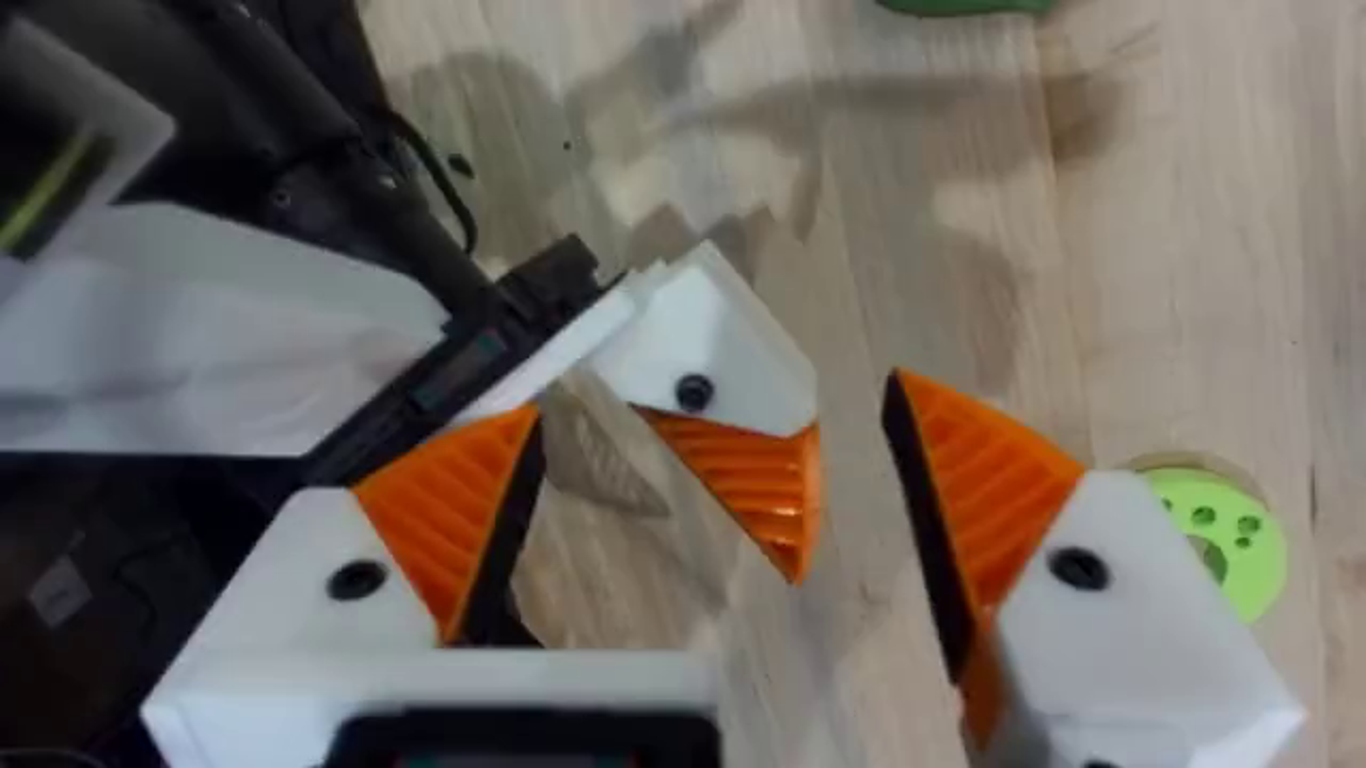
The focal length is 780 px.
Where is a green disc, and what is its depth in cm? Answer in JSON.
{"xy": [1215, 536], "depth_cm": 35.2}
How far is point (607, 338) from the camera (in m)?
0.198
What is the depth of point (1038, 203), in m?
0.342
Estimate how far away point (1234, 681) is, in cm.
9.6
